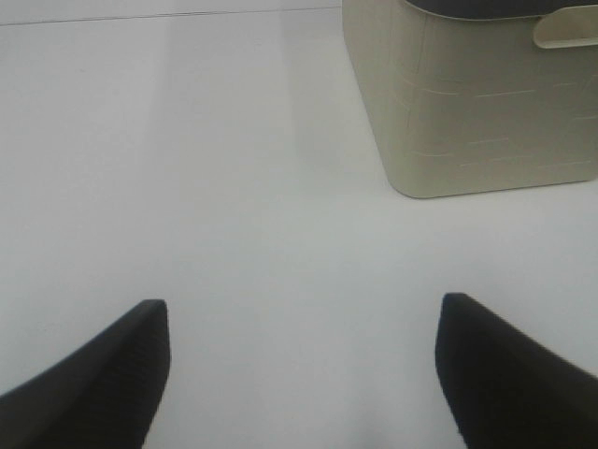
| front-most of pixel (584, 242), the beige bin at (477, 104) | The beige bin at (477, 104). |
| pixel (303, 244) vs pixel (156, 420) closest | Pixel (156, 420). |
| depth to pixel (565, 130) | 14.8 inches. |
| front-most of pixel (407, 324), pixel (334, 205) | Pixel (407, 324). |
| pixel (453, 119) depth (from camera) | 14.0 inches. |
